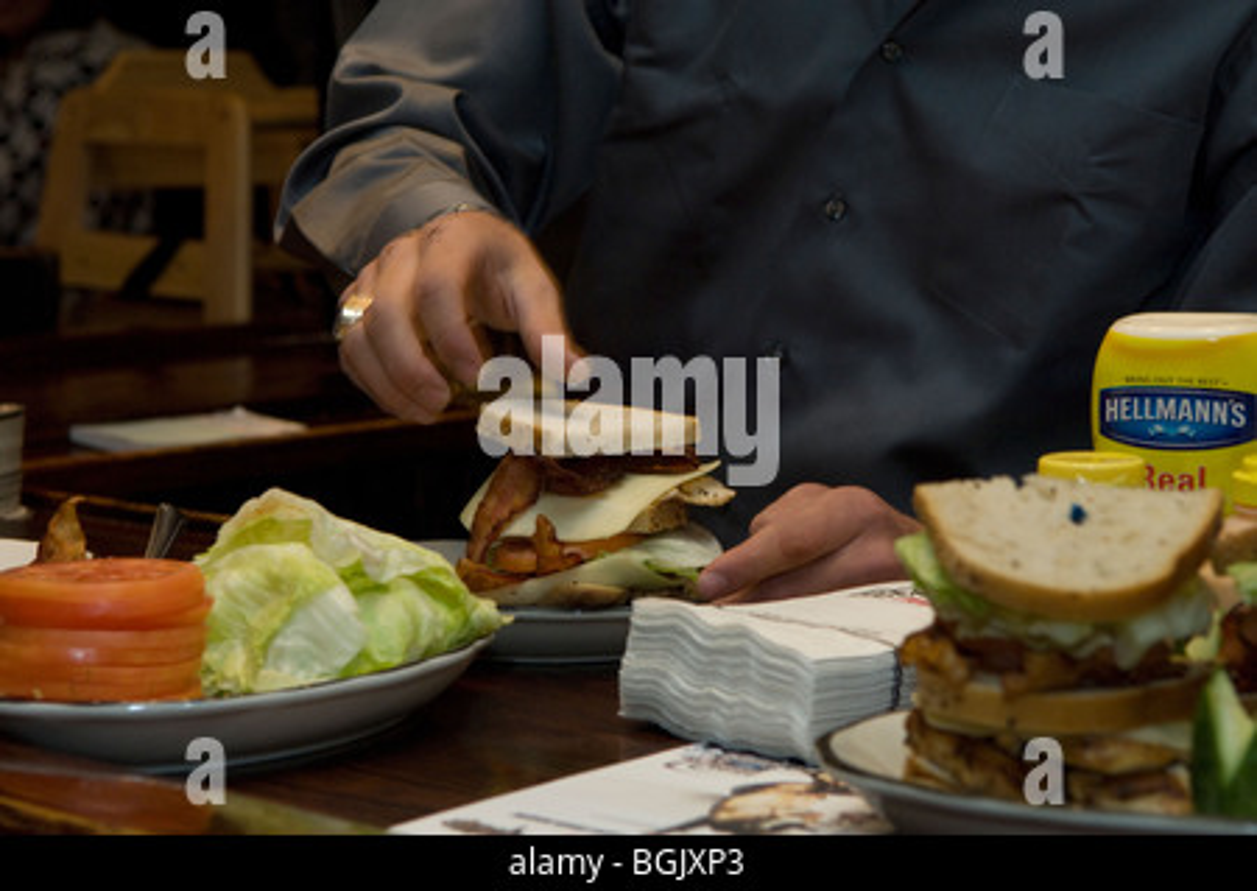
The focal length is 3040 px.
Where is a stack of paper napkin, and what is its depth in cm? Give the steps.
Pixel: (769, 666)
Opposite edges: (621, 682), (931, 618)
Apparent span = sqrt((931 - 621)^2 + (682 - 618)^2) = 317 px
Real span: about 14.2 cm
Distance = focal length * real span / apparent span = 3040 * 14.2 / 317 = 136.2 cm
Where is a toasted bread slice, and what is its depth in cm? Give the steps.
Pixel: (1068, 543)
Opposite edges: (928, 534), (1210, 548)
Apparent span = sqrt((1210 - 928)^2 + (548 - 534)^2) = 282 px
Real span: about 10.8 cm
Distance = focal length * real span / apparent span = 3040 * 10.8 / 282 = 116.4 cm
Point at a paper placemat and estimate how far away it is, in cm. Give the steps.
Pixel: (671, 800)
Opposite edges: (392, 828), (861, 800)
Apparent span = sqrt((861 - 392)^2 + (828 - 800)^2) = 470 px
Real span: about 19.7 cm
Distance = focal length * real span / apparent span = 3040 * 19.7 / 470 = 127.4 cm
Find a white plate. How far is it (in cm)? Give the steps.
Pixel: (551, 629)
Opposite edges: (420, 543), (621, 654)
Apparent span = sqrt((621 - 420)^2 + (654 - 543)^2) = 230 px
Real span: about 11.6 cm
Distance = focal length * real span / apparent span = 3040 * 11.6 / 230 = 153.3 cm
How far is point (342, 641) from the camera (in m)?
1.390
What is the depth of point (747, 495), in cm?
206.7
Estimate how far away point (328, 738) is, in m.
1.358
